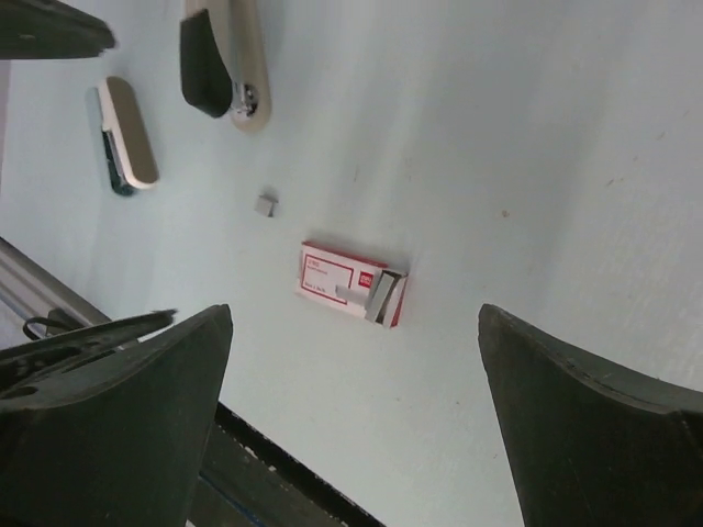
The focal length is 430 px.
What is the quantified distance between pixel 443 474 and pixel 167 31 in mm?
430

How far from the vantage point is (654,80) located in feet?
0.707

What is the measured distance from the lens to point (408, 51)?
0.274 m

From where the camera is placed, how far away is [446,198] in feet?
0.883

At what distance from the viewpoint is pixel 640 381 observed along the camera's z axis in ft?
0.269

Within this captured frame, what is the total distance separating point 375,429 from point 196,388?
0.713 ft

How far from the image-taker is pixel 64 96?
45.8cm

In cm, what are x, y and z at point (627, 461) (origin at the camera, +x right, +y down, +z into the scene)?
(4.3, 3.1, 6.7)

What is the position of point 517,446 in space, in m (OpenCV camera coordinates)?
(0.043, 0.048, 0.113)

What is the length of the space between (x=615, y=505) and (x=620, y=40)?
235mm

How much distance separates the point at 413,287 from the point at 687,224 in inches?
5.93

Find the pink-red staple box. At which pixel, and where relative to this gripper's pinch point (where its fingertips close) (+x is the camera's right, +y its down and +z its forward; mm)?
(352, 284), offset (-2, -4, 147)

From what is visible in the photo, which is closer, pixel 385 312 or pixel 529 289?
pixel 529 289

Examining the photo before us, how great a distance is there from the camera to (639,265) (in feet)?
0.738

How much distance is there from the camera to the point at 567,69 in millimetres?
233

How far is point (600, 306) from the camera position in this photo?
235 millimetres

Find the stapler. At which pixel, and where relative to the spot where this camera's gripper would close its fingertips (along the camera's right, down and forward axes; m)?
(221, 60), offset (-0.089, -0.154, 0.135)

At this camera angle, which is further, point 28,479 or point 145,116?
point 145,116

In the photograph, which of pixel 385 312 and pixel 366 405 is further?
pixel 366 405
